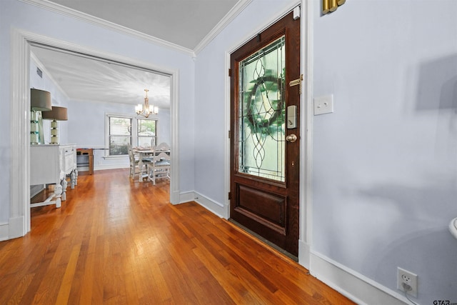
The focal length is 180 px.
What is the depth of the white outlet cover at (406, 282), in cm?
90.2
